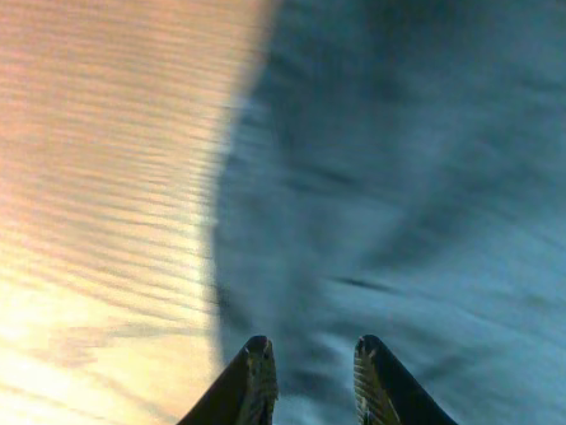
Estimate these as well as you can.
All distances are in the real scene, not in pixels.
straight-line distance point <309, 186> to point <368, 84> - 0.045m
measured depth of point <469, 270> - 0.163m
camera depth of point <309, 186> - 0.165m
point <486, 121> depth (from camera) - 0.142m
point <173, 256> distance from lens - 0.191m
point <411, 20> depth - 0.136m
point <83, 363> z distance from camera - 0.227m
